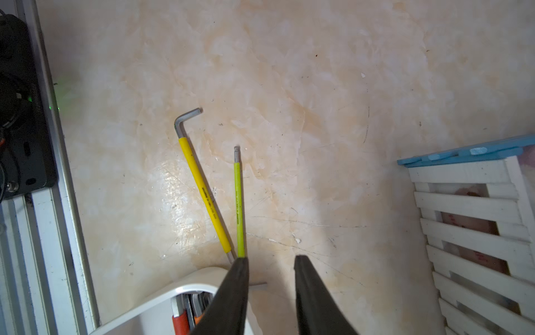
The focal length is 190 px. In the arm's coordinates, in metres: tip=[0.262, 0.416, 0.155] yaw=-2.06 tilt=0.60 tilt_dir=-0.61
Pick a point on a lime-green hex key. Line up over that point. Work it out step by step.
Lime-green hex key: pixel (236, 148)
Where the gripper would land: (260, 225)
Gap right in the picture ≈ -0.030 m
Gap up in the picture ≈ 0.089 m
Picture right, in the arm's axes = (cos(yaw), sin(yaw)) = (cos(-2.06), sin(-2.06)) = (-0.470, -0.883)
Picture up, in the arm's axes = (-sin(yaw), cos(yaw)) = (0.883, -0.470)
Move = gap right × picture right + gap up × picture up = -0.030 × (-0.470, -0.883) + 0.089 × (0.883, -0.470) = (0.093, -0.015) m
Goal = tip + move = (0.262, 0.416) + (0.093, -0.015) = (0.355, 0.401) m
Distance to move = √(0.093² + (-0.015)²) = 0.094 m
Lined up already (within 0.02 m)? 0.094 ≥ 0.02, so no
